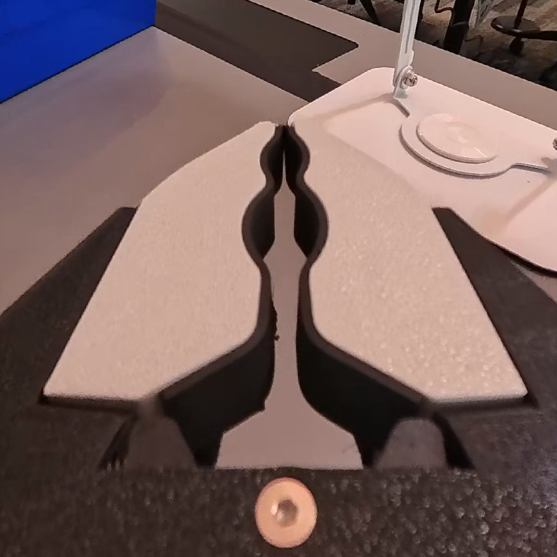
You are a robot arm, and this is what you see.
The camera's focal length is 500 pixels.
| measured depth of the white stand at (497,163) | 348 mm |
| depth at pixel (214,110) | 381 mm |
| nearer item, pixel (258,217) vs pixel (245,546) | pixel (245,546) |
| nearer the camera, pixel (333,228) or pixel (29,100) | pixel (333,228) |
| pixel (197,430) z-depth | 77 mm |
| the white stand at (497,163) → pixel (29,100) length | 355 mm |
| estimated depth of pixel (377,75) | 432 mm |
